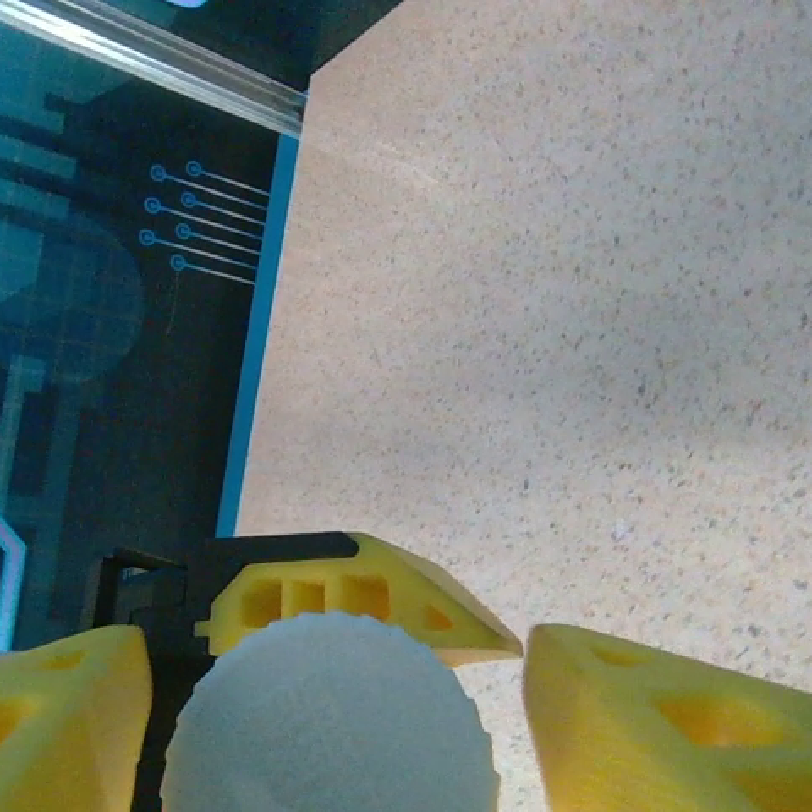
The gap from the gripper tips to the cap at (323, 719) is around 0.9 cm.
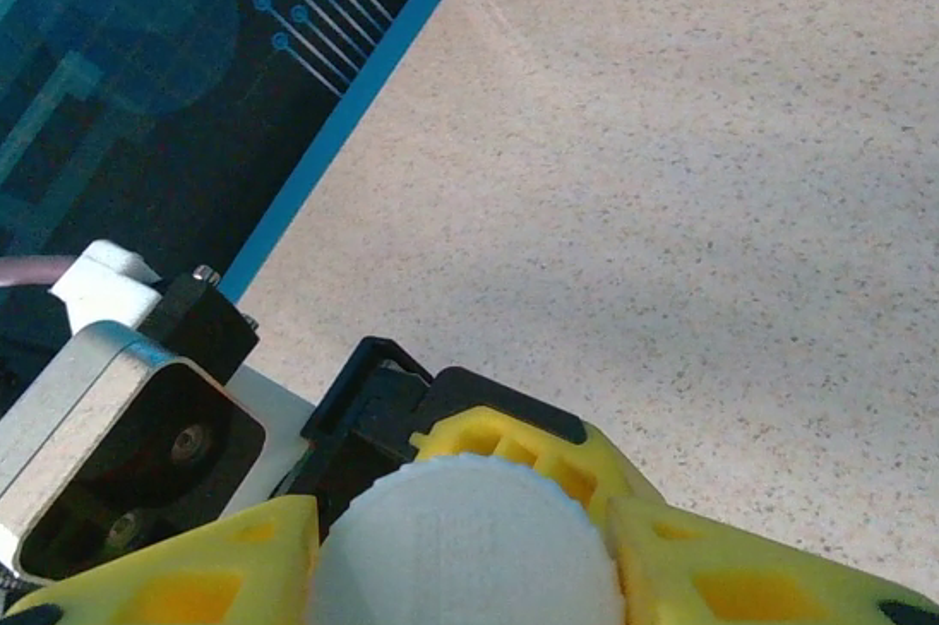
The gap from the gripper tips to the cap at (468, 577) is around 1.9 cm.
